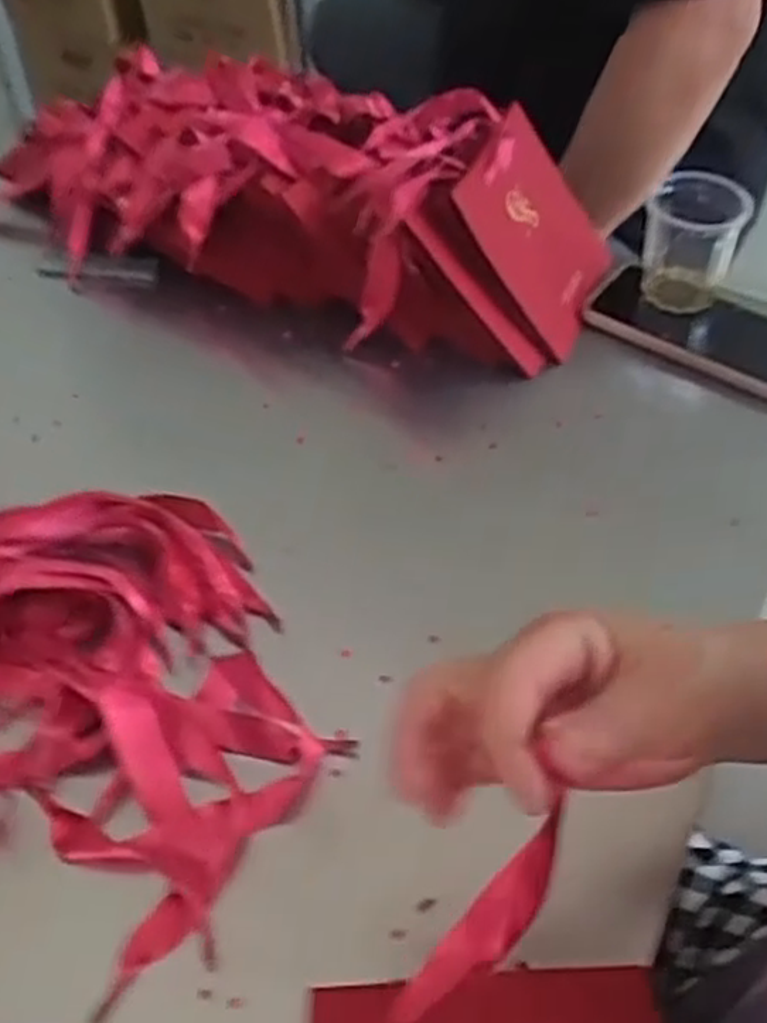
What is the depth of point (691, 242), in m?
0.700
